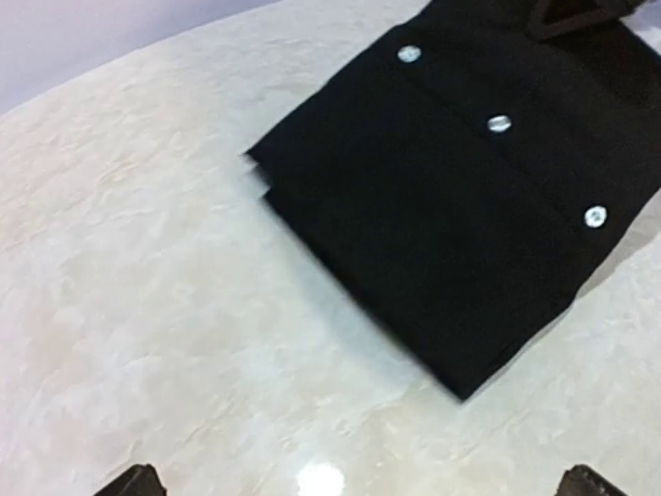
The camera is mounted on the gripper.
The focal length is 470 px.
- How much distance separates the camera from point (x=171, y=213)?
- 0.32 meters.
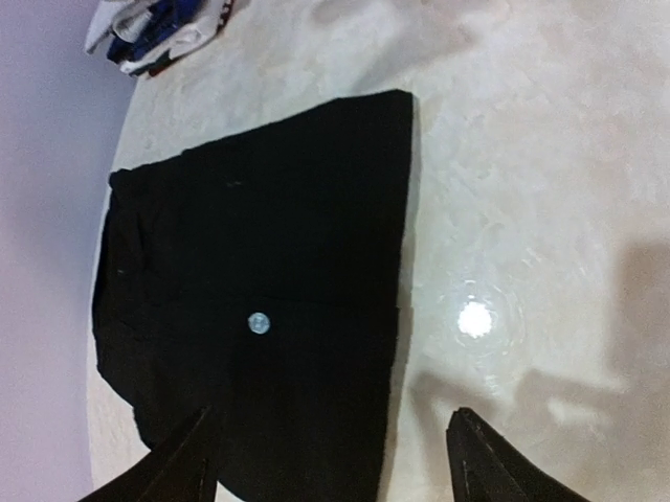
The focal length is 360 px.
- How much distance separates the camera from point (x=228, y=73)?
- 0.32 meters.
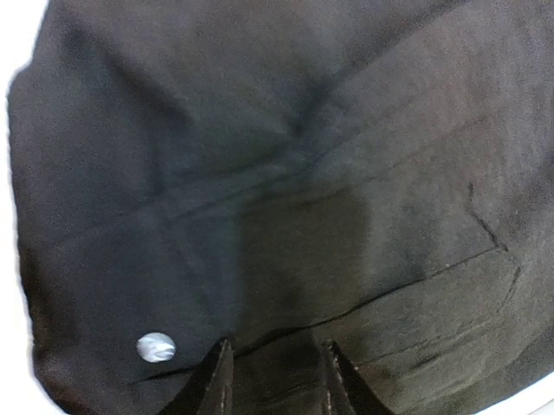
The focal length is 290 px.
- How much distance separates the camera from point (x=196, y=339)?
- 0.10 meters.
